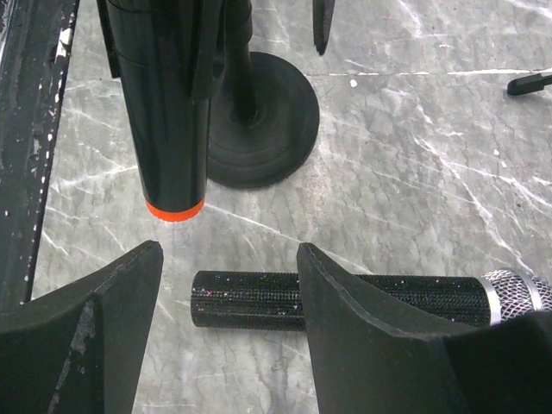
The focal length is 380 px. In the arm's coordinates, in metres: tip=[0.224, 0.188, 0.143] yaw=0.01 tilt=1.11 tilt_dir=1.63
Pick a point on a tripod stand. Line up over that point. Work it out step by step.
Tripod stand: pixel (530, 84)
Going straight down, the gripper lands at: (248, 271)
Gap right in the picture ~ 0.211 m
Gap up in the picture ~ 0.139 m
Picture right, in the arm's axes = (cos(yaw), sin(yaw)) = (cos(0.01), sin(0.01)) = (1.000, 0.010)
Picture up, in the arm's axes = (-sin(yaw), cos(yaw)) = (-0.010, 1.000)
Move = gap right * picture right + gap up * picture up = 0.211 * (1.000, 0.010) + 0.139 * (-0.010, 1.000) = (0.210, 0.141) m
New position = tip + move = (0.224, 0.188) + (0.210, 0.141) = (0.434, 0.329) m
Length of the move = sqrt(0.210**2 + 0.141**2) = 0.253 m
Lined up before the move (within 0.02 m)? 0.253 >= 0.02, so no
